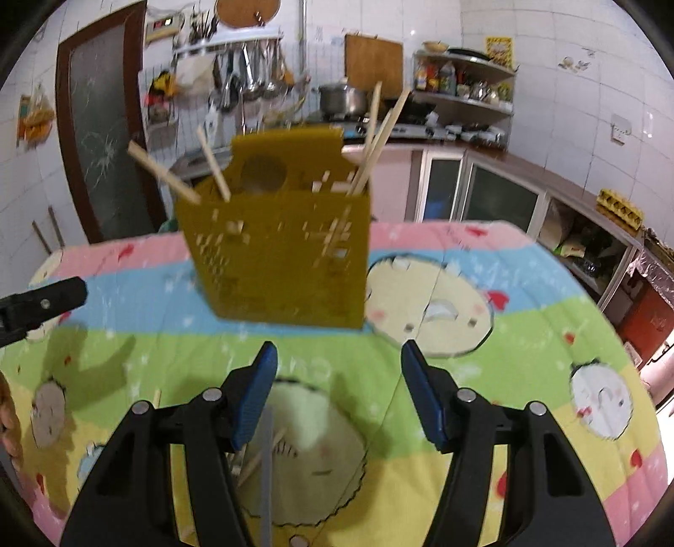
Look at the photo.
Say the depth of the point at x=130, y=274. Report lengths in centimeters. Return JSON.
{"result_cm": 29}

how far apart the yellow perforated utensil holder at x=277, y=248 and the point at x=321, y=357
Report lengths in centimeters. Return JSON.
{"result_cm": 10}

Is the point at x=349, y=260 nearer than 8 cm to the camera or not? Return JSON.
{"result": false}

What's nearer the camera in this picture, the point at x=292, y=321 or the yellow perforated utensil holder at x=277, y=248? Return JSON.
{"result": "yellow perforated utensil holder at x=277, y=248"}

